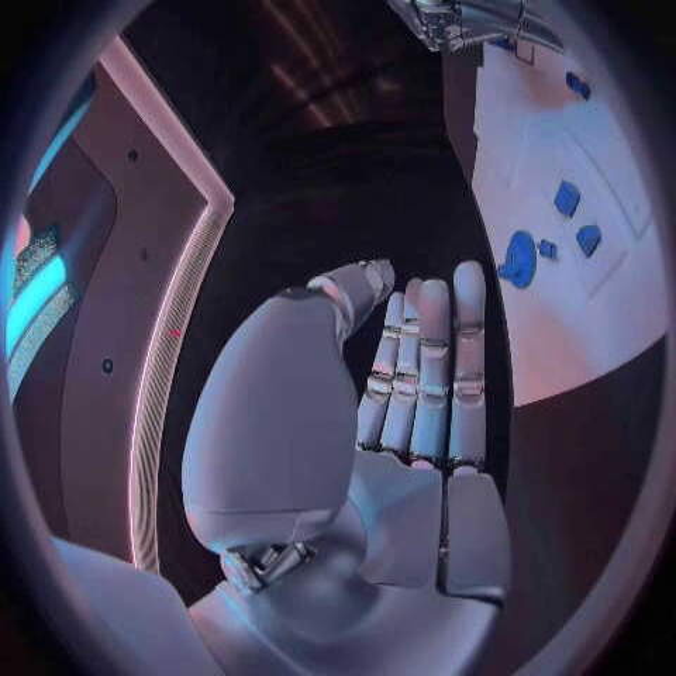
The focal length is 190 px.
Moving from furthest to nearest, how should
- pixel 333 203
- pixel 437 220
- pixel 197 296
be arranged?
pixel 197 296 → pixel 333 203 → pixel 437 220

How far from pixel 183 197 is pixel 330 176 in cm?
122.8

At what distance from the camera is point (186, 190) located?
109.3cm

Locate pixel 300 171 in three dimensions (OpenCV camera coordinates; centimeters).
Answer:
(-27.1, -94.6, 113.7)

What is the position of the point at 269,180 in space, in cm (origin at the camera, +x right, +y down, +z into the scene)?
(-55.6, -100.9, 127.2)

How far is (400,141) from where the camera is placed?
88.0 centimetres

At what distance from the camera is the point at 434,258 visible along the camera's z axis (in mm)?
659

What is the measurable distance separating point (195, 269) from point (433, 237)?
64.26 inches

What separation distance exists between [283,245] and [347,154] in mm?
644

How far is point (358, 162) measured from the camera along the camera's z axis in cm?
95.1

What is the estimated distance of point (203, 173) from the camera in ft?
3.866

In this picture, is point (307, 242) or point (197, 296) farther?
point (197, 296)

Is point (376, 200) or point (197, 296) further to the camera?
point (197, 296)

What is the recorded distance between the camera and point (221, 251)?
1284 mm

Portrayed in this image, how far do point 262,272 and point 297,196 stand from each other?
18.11 inches

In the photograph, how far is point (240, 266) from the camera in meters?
1.121

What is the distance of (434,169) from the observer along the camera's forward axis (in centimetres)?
75.9

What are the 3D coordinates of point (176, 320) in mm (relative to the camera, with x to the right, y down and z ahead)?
(-1229, -106, 1130)

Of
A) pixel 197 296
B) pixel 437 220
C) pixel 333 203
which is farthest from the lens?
pixel 197 296

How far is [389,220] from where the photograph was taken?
786mm

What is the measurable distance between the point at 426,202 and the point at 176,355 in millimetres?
1788

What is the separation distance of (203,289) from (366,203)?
1.295 meters
